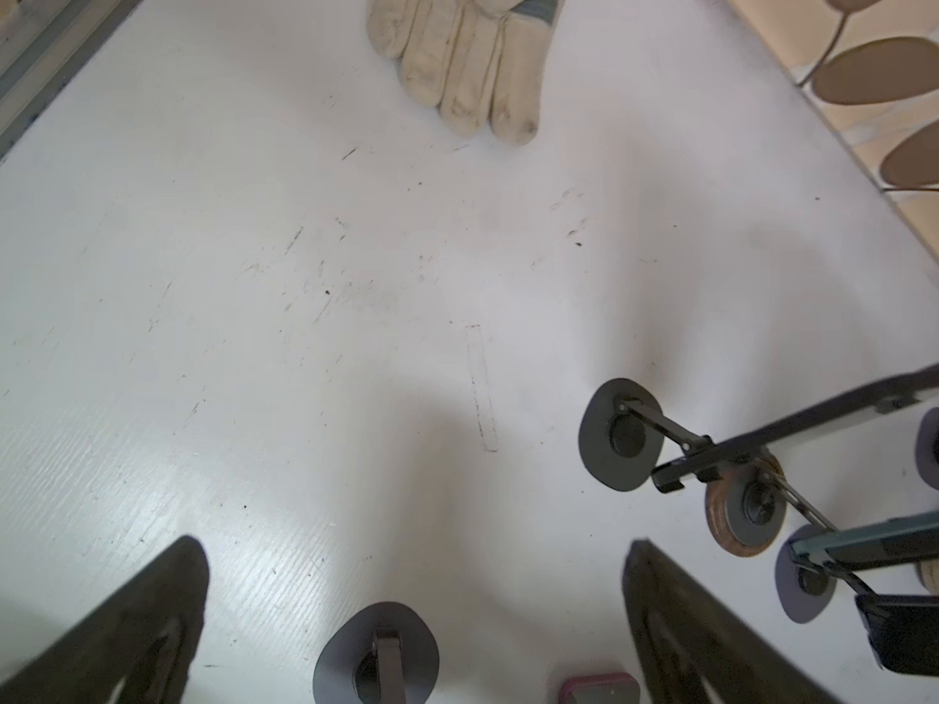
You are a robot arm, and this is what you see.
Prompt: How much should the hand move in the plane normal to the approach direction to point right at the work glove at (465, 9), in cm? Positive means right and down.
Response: [3.6, -14.0]

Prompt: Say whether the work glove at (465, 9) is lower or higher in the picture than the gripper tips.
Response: higher

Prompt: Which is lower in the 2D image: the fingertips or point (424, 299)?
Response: the fingertips

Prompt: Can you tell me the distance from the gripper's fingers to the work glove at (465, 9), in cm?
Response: 33.2

